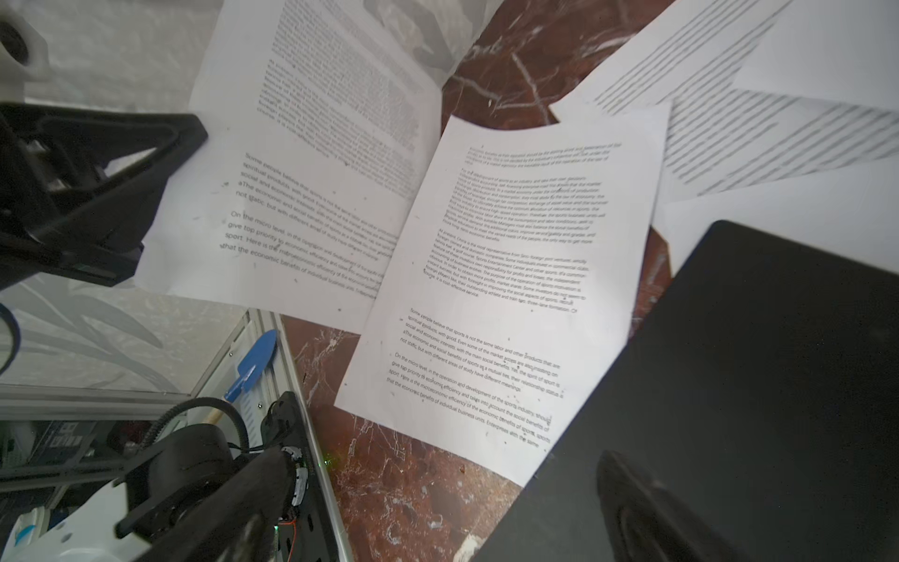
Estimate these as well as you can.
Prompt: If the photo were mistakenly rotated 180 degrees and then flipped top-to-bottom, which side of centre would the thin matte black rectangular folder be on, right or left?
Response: Left.

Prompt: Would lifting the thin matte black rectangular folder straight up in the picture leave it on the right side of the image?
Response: Yes.

